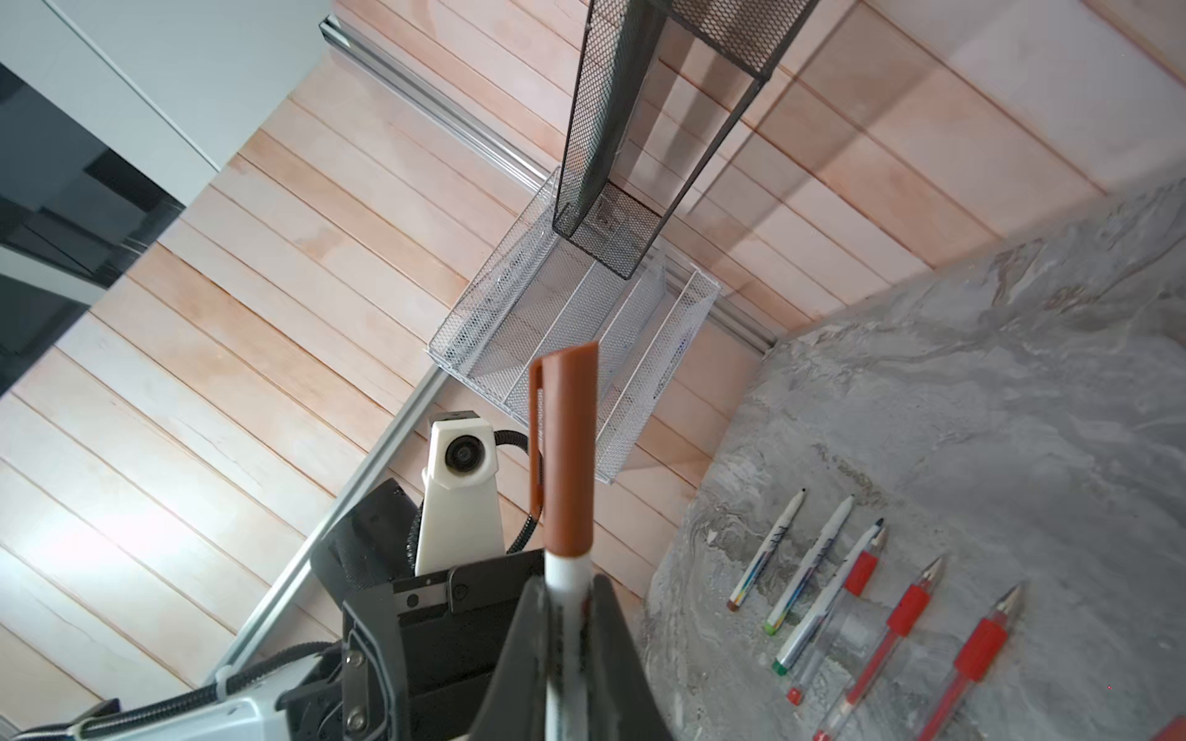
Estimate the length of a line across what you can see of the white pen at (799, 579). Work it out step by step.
True size ≈ 13.1 cm
Edges: (766, 632), (852, 497)
Size in pixels = √((852 - 766)² + (632 - 497)²) = 160 px
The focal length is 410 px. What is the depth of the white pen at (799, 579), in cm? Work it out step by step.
Distance = focal length × true size / size in pixels = 410 × 13.1 / 160 = 33.6 cm
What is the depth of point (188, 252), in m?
0.678
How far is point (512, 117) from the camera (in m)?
0.690
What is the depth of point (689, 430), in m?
0.705
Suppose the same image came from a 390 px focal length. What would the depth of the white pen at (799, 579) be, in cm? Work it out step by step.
Distance = focal length × true size / size in pixels = 390 × 13.1 / 160 = 31.9 cm
